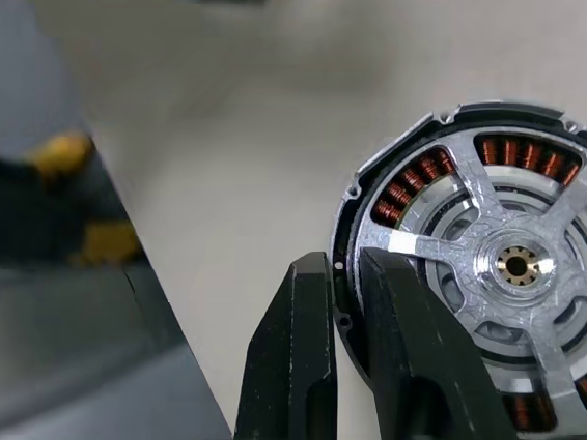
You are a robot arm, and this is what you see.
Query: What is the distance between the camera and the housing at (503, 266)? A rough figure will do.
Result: 4 inches
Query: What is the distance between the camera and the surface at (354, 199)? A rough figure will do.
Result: 4 inches
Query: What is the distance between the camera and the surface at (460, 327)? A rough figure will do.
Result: 3 inches
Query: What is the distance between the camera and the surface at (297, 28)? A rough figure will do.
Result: 6 inches
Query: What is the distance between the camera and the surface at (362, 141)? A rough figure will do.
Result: 6 inches
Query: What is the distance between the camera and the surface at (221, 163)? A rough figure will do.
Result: 6 inches
